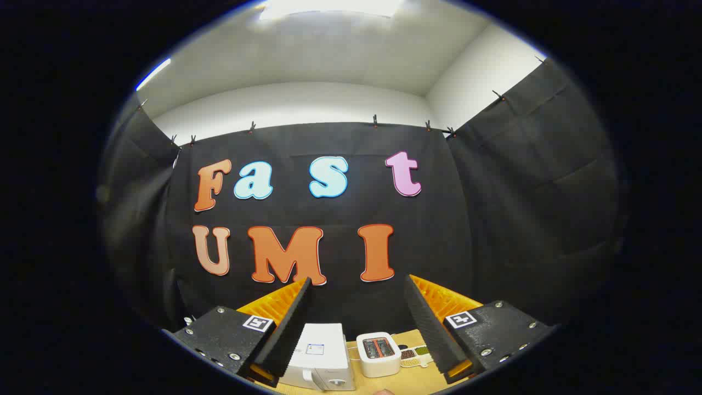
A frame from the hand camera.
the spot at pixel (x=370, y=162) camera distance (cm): 89
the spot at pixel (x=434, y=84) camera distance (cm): 183
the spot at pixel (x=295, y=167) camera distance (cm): 83
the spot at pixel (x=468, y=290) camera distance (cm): 71
